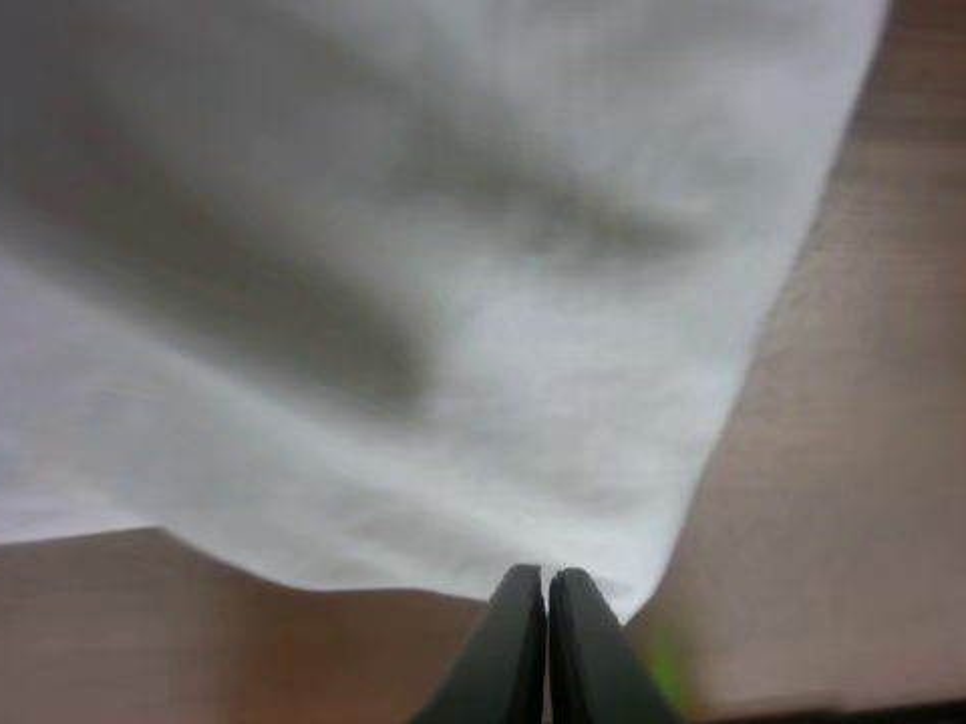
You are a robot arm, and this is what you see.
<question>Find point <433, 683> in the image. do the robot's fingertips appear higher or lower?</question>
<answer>higher</answer>
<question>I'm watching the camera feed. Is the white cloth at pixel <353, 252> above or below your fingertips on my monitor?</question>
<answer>above</answer>
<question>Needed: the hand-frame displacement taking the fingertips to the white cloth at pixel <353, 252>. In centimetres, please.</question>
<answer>4.1 centimetres left / 3.4 centimetres up / 6.4 centimetres forward</answer>
